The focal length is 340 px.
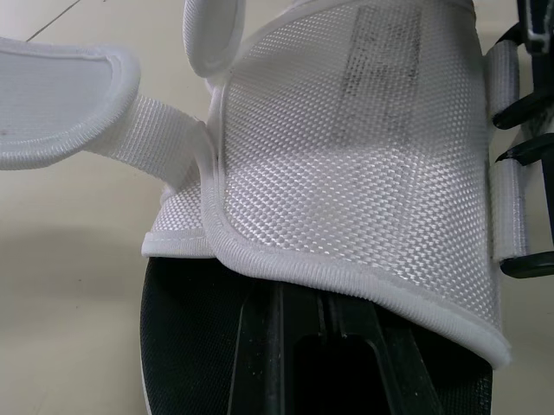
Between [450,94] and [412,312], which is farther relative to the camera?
[450,94]

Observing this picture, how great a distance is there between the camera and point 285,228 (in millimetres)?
70

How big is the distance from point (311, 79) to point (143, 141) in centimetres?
4.7

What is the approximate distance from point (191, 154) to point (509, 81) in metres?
0.087

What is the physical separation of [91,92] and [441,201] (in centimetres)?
8.7

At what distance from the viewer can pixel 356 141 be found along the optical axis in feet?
0.255

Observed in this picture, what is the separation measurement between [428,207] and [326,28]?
61 mm

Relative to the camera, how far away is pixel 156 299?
0.316ft

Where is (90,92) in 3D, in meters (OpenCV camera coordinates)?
(-0.047, -0.029, 0.083)

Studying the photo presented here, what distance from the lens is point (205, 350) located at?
8.8 cm

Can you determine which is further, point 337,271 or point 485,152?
point 485,152

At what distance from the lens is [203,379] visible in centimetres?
8.4

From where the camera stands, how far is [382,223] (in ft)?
0.221

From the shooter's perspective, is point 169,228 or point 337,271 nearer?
point 337,271

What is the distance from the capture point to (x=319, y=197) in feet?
0.233

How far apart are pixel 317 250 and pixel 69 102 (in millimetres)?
70

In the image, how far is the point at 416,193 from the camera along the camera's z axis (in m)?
0.072

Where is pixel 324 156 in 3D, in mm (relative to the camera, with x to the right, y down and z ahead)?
(10, -12, 79)

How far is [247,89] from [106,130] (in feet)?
0.128

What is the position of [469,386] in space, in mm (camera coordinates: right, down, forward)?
(43, 40, 76)

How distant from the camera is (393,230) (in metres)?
0.067
